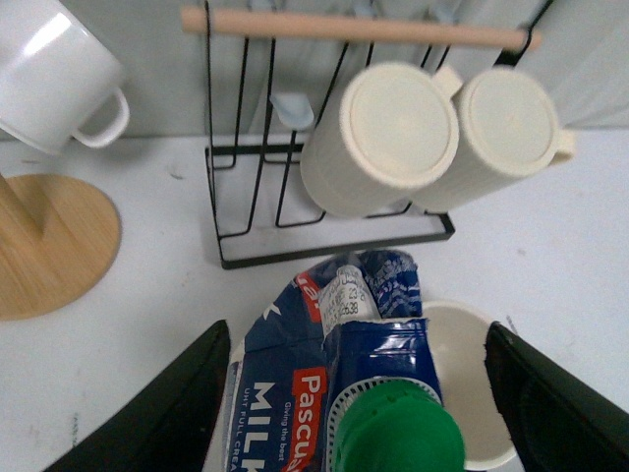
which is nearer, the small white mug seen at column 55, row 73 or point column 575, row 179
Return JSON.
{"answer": "small white mug seen at column 55, row 73"}
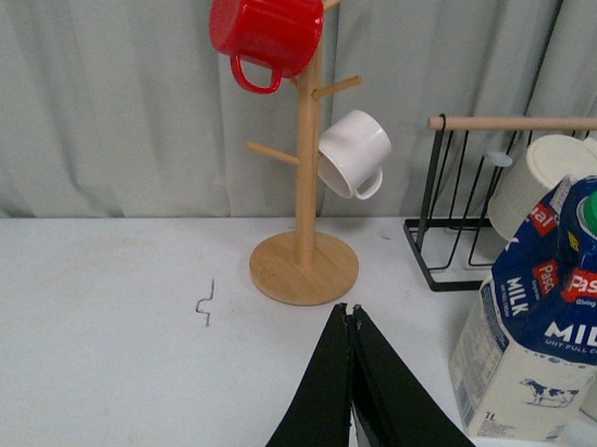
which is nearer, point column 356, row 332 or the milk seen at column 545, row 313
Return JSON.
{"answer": "point column 356, row 332"}
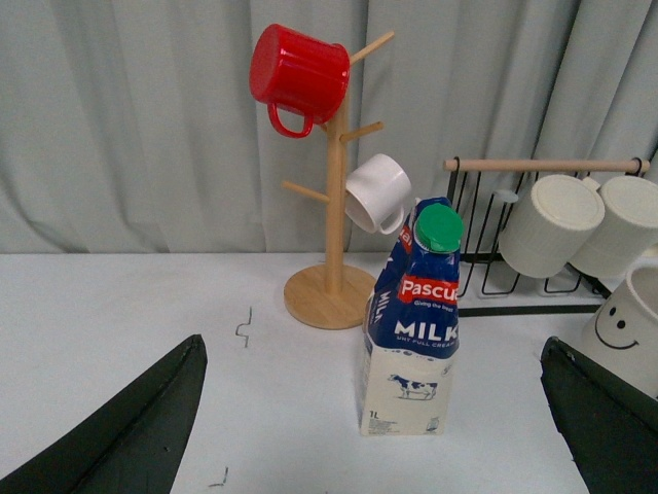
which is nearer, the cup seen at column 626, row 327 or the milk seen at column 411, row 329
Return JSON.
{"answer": "milk"}
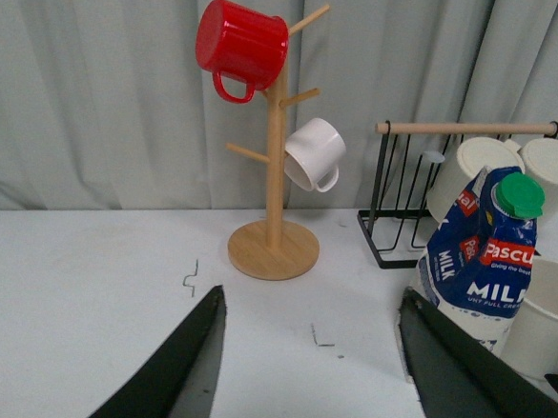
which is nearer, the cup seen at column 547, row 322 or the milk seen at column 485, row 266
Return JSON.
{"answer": "milk"}
